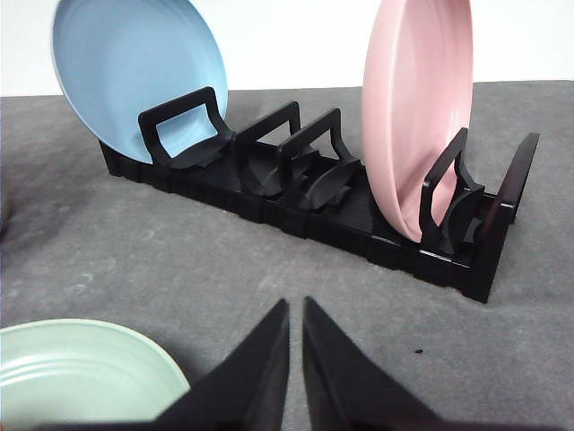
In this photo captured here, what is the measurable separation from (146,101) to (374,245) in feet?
0.969

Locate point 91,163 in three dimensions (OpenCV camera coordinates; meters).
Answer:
(-0.240, -0.059, 0.480)

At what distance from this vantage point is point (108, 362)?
234 millimetres

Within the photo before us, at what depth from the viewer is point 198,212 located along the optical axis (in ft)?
1.261

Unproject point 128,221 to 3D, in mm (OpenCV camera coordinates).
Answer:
(-154, 7, 377)

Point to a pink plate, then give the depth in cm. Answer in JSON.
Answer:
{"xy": [417, 108], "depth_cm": 33.9}

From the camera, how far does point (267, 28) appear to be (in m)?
0.635

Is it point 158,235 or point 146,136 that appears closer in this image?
point 158,235

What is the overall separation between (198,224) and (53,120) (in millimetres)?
395

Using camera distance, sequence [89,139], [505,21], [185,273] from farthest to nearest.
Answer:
1. [505,21]
2. [89,139]
3. [185,273]

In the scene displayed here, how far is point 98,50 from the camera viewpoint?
0.400 meters

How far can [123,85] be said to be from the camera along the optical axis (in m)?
0.422

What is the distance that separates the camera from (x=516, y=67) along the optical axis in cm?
64.0

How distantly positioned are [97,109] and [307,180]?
0.704ft

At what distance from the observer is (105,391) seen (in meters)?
0.225

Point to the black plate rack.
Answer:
[305,192]

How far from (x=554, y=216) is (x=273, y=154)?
0.914ft

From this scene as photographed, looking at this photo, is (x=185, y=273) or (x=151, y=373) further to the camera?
(x=185, y=273)

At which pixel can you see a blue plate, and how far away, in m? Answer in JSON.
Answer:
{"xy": [134, 67], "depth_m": 0.432}

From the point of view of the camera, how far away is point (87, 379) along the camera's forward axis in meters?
0.231
